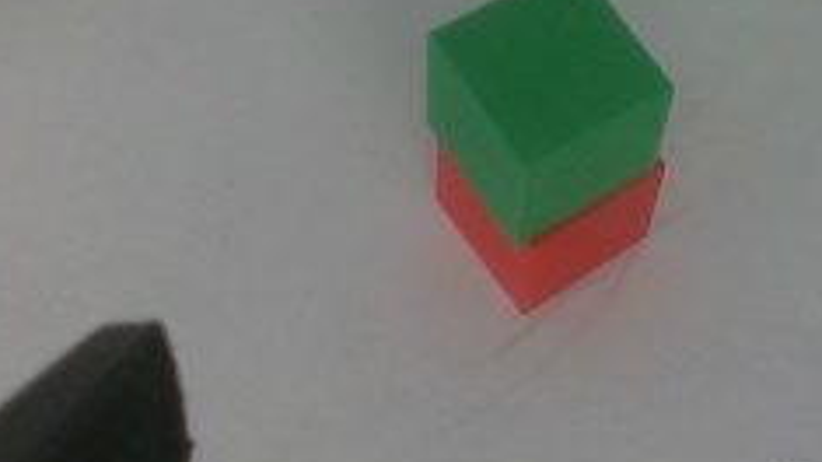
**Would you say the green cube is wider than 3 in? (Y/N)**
N

